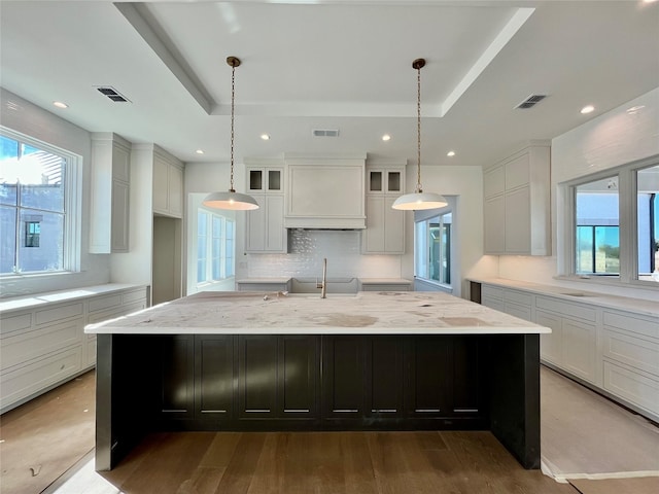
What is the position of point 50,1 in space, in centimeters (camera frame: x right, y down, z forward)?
(-161, -142, 166)

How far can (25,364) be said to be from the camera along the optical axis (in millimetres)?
2408

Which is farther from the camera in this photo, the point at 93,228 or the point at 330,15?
the point at 93,228

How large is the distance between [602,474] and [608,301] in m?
1.55

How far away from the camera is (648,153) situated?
2533 millimetres

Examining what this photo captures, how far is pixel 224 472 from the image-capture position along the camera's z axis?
171cm

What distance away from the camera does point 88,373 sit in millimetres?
3047

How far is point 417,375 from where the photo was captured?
6.83ft

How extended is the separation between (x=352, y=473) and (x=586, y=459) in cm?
152

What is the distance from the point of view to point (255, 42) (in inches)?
83.2

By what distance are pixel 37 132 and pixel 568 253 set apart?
6038 millimetres

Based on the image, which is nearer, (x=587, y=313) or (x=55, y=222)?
(x=587, y=313)

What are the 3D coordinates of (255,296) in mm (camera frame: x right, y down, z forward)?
(-686, 465, 2664)

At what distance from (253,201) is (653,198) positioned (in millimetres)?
3689

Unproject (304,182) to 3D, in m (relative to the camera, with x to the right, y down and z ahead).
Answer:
(-0.37, -0.95, 4.23)

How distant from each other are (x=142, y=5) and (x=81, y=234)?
276cm

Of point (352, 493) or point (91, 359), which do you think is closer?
point (352, 493)

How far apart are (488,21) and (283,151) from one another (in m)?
2.83

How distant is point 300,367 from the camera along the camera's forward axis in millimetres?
2053

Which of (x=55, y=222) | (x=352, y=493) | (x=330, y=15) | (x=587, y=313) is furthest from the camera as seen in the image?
(x=55, y=222)

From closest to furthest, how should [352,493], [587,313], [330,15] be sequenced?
1. [352,493]
2. [330,15]
3. [587,313]

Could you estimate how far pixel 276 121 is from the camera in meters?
3.12

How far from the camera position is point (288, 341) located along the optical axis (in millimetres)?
2066
